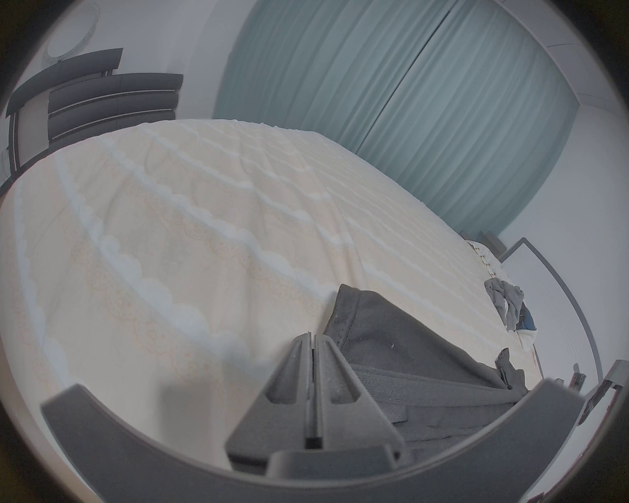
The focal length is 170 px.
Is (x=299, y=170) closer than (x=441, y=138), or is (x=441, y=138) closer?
(x=299, y=170)

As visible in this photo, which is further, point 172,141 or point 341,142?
point 341,142

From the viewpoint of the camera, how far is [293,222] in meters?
0.19

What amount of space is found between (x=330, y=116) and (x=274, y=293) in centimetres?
161.2

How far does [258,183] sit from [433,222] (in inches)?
33.31

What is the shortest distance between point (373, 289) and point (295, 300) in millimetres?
95

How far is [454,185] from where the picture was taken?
3.889ft

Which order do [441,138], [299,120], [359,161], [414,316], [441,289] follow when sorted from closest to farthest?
1. [414,316]
2. [441,289]
3. [359,161]
4. [441,138]
5. [299,120]

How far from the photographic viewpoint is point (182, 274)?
95 mm

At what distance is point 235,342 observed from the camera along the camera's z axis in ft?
0.28

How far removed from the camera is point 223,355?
78 mm

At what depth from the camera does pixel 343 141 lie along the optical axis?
1281 millimetres

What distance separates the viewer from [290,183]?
0.838 ft

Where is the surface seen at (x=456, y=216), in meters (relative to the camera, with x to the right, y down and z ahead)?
(1.378, -0.341, 1.318)

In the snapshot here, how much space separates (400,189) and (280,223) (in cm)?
97.6

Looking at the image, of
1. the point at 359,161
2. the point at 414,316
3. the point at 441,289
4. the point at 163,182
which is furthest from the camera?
the point at 359,161

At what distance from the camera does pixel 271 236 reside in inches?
6.21

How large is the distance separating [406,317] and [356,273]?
6.8 centimetres

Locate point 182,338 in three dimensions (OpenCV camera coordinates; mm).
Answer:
(-72, 47, 72)

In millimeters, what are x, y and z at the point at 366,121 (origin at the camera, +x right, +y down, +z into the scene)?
(429, -1068, 1144)

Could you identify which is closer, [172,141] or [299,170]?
[172,141]

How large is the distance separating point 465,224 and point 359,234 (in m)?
1.82

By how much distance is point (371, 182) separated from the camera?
0.57 m
